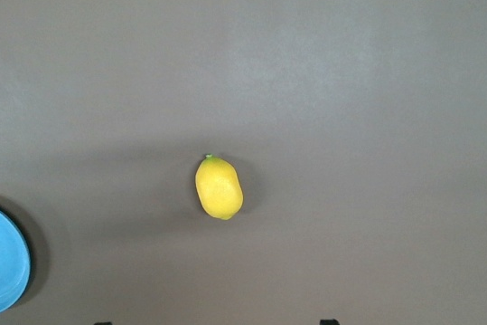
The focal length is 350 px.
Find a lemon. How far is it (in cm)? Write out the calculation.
Pixel: (219, 189)
Endpoints: (208, 155), (228, 219)
Size in the image = sqrt((228 - 208)**2 + (219 - 155)**2) = 67 px
Actual size ~ 9.3 cm
Depth = focal length * actual size / size in the image = 350 * 9.3 / 67 = 48.6 cm
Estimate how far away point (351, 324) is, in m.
0.58
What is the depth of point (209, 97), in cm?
48.8
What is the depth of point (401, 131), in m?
0.50
